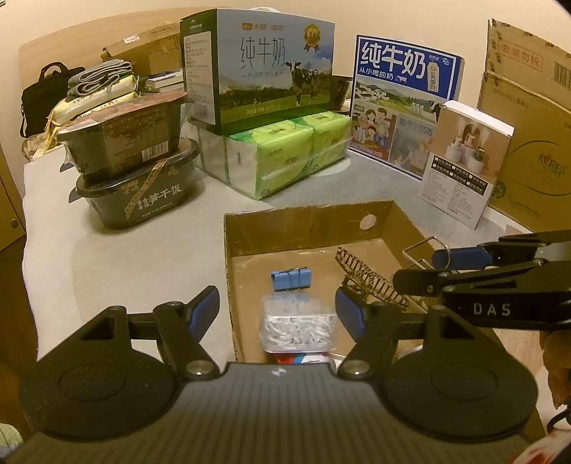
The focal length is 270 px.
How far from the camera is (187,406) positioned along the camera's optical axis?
0.045 metres

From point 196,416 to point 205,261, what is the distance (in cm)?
28.0

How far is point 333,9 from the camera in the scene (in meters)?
0.968

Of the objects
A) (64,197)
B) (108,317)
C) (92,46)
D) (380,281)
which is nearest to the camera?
(108,317)

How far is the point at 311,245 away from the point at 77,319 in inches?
11.81

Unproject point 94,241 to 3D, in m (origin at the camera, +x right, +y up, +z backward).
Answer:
(-0.274, -0.023, -0.329)

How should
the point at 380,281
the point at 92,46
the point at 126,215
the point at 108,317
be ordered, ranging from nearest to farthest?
the point at 108,317 < the point at 380,281 < the point at 126,215 < the point at 92,46

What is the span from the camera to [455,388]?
0.044m

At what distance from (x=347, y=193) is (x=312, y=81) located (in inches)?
8.85

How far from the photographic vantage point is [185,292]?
10.84 inches

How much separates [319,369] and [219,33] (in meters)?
0.384

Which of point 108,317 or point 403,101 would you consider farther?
point 403,101

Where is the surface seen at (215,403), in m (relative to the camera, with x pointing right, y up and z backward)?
(-0.014, -0.038, -0.047)

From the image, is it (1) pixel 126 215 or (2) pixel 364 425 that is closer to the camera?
(2) pixel 364 425

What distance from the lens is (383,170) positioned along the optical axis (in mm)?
522

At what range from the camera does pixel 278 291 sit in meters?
0.276

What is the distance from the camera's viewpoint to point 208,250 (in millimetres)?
330

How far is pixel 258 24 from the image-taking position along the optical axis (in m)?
0.314

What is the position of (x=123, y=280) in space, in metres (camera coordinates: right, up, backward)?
(-0.189, -0.065, -0.281)

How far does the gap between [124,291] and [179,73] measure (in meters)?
1.044

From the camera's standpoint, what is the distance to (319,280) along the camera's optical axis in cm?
29.2

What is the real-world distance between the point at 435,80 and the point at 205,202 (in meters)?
0.473

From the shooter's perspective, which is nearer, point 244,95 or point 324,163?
point 244,95
